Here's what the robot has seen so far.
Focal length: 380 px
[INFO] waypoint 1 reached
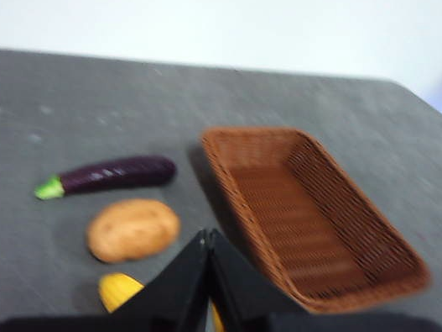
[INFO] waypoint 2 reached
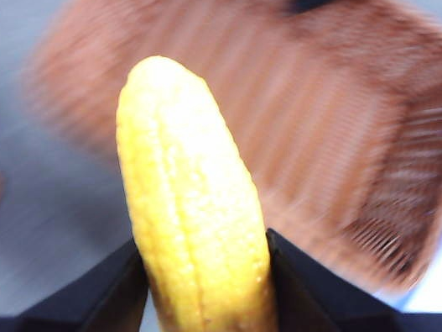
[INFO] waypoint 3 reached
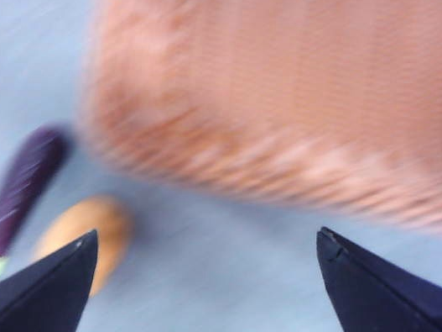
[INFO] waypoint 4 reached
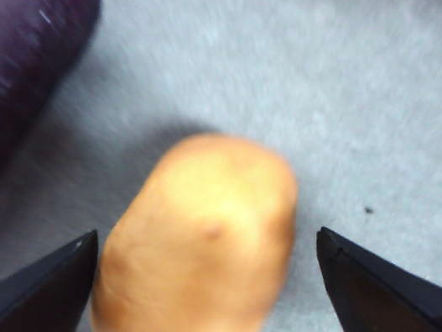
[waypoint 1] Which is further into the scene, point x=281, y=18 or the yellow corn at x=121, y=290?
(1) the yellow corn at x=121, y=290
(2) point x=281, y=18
(2) point x=281, y=18
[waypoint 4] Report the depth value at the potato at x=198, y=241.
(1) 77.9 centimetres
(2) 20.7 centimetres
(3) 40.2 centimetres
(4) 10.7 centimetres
(4) 10.7 centimetres
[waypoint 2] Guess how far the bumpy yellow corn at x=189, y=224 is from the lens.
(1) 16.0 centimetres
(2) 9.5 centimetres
(2) 9.5 centimetres
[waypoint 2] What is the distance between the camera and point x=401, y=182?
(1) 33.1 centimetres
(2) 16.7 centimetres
(1) 33.1 centimetres
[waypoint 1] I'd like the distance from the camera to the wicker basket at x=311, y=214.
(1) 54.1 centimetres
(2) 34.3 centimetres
(1) 54.1 centimetres
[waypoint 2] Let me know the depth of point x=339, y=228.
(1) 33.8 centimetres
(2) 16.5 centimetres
(1) 33.8 centimetres
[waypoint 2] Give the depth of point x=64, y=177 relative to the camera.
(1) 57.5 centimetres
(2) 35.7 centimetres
(2) 35.7 centimetres
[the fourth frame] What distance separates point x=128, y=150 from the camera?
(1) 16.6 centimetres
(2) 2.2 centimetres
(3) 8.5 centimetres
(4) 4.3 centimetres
(1) 16.6 centimetres
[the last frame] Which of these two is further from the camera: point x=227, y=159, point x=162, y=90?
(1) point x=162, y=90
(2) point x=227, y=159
(1) point x=162, y=90
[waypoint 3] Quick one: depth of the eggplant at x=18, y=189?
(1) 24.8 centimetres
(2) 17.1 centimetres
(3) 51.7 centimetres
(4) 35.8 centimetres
(4) 35.8 centimetres
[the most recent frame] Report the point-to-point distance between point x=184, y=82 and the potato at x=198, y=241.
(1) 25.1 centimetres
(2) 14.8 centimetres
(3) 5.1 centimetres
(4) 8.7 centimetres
(4) 8.7 centimetres
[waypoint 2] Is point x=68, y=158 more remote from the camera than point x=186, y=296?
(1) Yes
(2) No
(1) Yes
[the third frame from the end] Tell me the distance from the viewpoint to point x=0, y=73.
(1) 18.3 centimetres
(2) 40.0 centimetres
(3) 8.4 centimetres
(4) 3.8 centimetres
(2) 40.0 centimetres
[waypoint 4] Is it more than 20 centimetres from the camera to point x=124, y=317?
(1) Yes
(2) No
(2) No
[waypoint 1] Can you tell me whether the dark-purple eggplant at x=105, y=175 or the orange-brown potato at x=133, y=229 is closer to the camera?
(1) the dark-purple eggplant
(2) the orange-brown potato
(2) the orange-brown potato
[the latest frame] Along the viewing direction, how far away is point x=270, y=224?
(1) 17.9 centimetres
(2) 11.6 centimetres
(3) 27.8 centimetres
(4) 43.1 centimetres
(2) 11.6 centimetres
